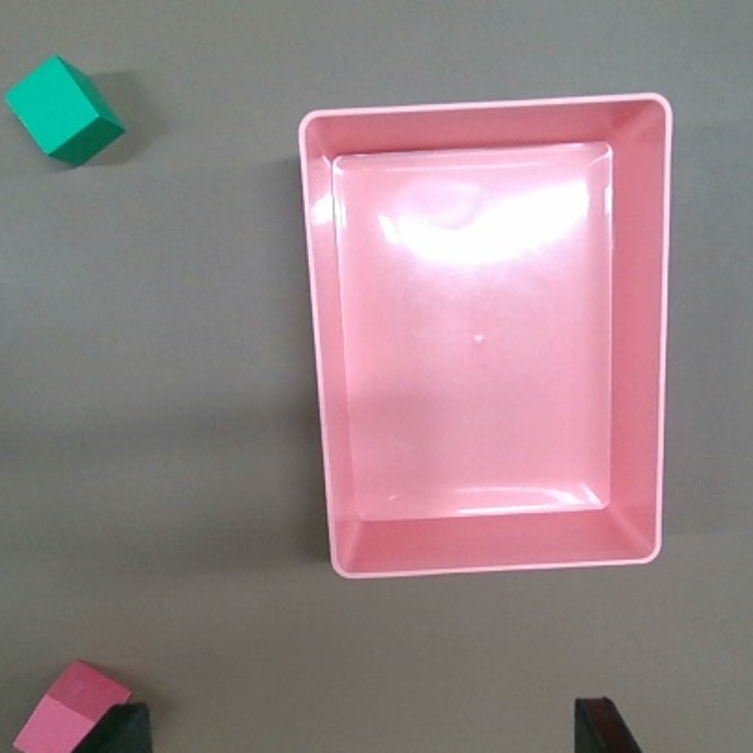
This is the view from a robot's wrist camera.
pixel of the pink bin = (482, 560)
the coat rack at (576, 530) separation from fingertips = not in the image
